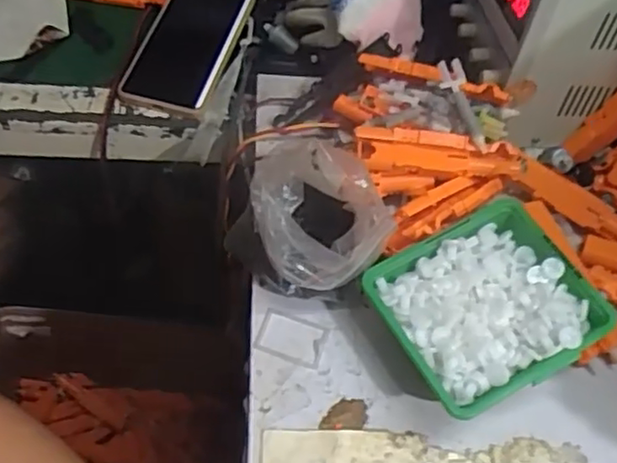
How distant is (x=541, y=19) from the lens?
0.45 meters

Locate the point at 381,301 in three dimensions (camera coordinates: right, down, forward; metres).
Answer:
(0.047, 0.045, 0.416)

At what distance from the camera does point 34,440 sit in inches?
14.95

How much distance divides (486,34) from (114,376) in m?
0.73

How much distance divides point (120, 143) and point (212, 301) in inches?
22.23

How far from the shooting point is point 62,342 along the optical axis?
90.0 cm

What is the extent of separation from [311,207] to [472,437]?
182 millimetres

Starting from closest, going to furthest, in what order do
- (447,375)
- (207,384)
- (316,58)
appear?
(447,375), (316,58), (207,384)

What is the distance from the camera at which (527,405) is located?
426 mm

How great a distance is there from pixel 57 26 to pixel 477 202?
41.6cm

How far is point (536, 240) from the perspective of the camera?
43.6cm

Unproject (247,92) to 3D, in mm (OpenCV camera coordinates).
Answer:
(-54, -123, 581)

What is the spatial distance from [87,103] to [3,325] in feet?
1.41

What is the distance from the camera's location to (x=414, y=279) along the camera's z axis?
419 mm

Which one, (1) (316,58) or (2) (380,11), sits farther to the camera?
(1) (316,58)

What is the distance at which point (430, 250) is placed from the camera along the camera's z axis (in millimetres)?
427

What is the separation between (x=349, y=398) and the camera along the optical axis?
16.55 inches

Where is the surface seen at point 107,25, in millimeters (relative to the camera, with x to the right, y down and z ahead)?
(-192, -197, 626)

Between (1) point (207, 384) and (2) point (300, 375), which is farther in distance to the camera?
(1) point (207, 384)

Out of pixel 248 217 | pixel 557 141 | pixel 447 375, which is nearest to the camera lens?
pixel 447 375

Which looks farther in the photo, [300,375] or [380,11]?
[380,11]

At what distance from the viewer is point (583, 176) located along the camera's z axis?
20.01 inches

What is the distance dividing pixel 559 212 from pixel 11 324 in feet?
2.29
